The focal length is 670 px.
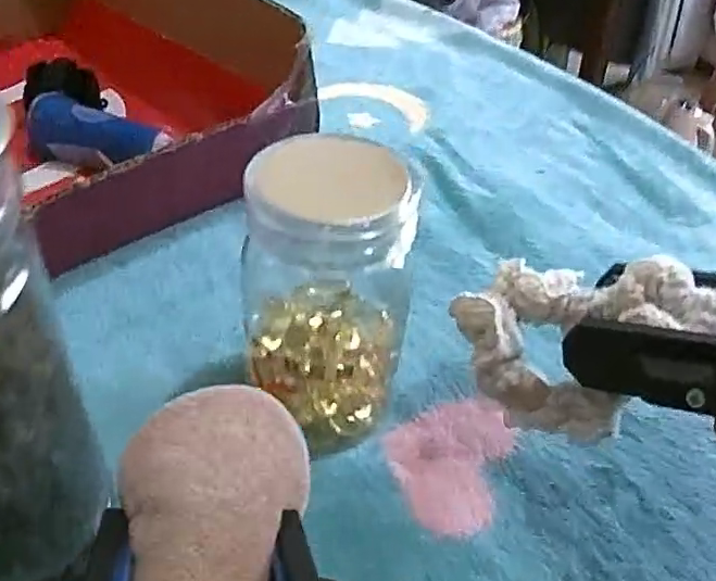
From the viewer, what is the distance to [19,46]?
387 millimetres

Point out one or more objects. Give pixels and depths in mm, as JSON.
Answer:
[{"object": "teal tablecloth", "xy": [611, 565], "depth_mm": 165}]

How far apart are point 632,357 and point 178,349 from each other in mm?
137

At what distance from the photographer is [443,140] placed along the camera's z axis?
1.046 feet

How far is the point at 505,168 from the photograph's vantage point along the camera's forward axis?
0.305 m

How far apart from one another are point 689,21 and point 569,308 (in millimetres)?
2513

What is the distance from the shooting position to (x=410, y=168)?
6.06 inches

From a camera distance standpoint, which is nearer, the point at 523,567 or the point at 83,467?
the point at 83,467

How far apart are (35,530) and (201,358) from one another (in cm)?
9.0

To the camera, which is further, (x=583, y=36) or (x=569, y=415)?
(x=583, y=36)

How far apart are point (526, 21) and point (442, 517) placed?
1786mm

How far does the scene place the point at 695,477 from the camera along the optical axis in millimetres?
188

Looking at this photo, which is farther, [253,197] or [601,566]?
[601,566]

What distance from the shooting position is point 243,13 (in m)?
0.261

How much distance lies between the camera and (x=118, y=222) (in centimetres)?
22.7

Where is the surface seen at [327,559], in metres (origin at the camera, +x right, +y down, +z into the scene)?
(-0.006, 0.068, 0.160)

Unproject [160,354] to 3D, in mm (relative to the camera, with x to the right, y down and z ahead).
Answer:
(-63, 20, 206)

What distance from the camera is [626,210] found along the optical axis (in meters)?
0.290
